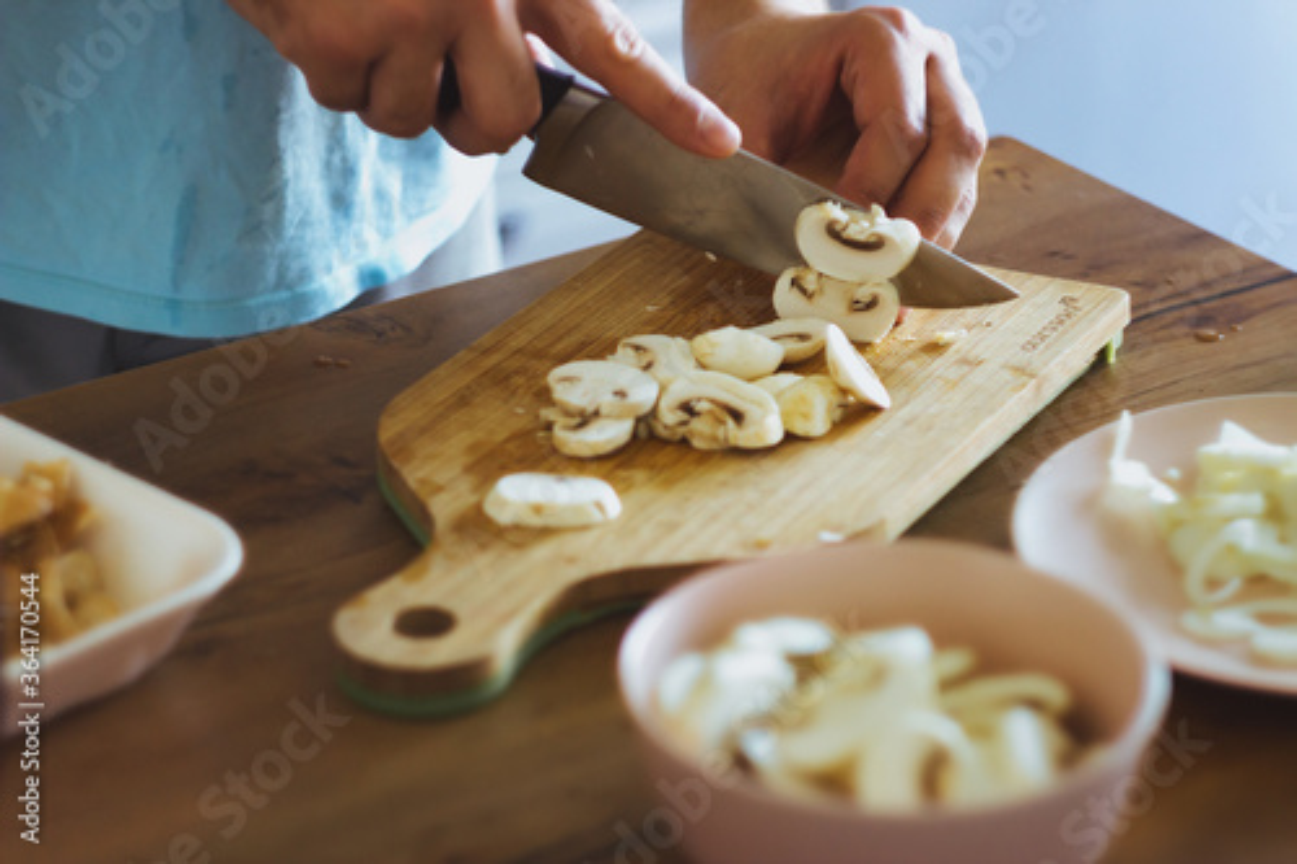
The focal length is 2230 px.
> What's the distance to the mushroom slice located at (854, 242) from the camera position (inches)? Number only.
33.1
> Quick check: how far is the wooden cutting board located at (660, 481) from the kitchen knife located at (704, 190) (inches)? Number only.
5.9
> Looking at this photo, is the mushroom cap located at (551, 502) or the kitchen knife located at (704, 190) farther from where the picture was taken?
kitchen knife
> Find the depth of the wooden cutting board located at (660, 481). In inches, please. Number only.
30.2
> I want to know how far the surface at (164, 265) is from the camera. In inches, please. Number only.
38.6
